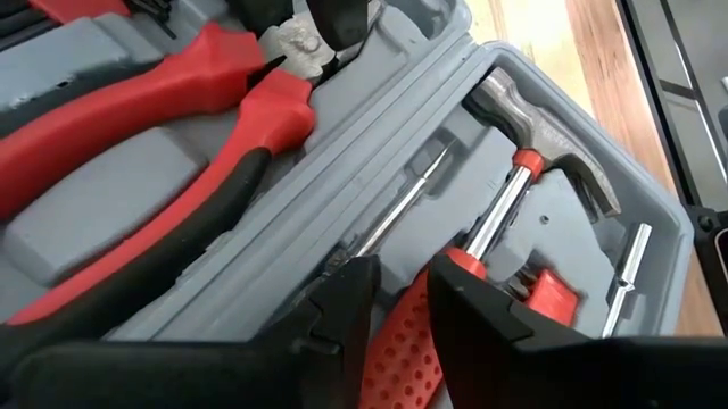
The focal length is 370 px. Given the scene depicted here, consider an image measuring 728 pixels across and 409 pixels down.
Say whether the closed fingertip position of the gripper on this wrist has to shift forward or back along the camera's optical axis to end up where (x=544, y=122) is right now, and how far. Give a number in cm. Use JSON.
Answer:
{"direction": "forward", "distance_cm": 2.5}

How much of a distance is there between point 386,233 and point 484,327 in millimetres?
42

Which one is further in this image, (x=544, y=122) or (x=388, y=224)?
(x=544, y=122)

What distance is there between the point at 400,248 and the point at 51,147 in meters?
0.087

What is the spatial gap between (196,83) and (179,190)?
0.097ft

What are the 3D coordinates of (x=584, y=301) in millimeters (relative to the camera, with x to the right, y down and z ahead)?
(72, 31, 122)

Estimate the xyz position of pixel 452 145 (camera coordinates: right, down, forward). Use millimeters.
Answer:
(28, -20, 121)

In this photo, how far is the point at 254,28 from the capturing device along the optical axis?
0.367ft

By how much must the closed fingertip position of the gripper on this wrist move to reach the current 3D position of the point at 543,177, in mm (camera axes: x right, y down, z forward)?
(53, -30, 21)

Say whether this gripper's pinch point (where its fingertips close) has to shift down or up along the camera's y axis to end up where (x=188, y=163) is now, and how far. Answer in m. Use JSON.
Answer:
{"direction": "up", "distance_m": 0.030}

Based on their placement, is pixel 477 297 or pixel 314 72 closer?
pixel 477 297

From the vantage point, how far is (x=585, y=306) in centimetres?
12.1

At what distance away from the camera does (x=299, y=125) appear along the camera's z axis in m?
0.102

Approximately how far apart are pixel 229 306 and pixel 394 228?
1.83 inches

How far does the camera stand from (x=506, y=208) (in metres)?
0.117

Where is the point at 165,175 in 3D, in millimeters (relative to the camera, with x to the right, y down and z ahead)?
(-50, -8, 91)

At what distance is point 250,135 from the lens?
3.77 inches

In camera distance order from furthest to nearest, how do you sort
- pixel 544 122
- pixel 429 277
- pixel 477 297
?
pixel 544 122, pixel 429 277, pixel 477 297

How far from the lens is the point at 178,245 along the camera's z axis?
8.2 centimetres

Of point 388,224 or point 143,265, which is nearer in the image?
point 143,265

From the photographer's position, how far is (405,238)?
0.339 ft

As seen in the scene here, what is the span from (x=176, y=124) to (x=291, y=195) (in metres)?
0.040

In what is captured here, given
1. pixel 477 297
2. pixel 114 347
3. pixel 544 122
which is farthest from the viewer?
pixel 544 122

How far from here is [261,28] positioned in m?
0.111

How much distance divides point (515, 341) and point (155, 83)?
0.100 metres

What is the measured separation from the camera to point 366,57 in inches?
4.71

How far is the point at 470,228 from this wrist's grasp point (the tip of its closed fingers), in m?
0.025
